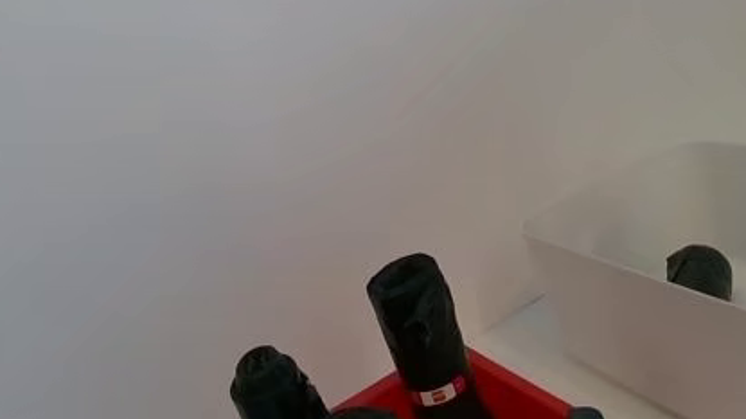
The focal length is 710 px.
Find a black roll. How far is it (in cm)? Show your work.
Position in the image: (408, 292)
Opposite edges: (409, 388), (468, 366)
Span in pixels = √((468 − 409)² + (388 − 366)²) = 63 px
Physical span ≈ 3.8 cm
Distance = focal length × physical span ÷ span in pixels = 710 × 3.8 ÷ 63 = 42.8 cm
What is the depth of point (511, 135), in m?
0.61
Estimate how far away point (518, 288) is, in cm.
65.1
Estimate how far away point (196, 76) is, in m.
0.48
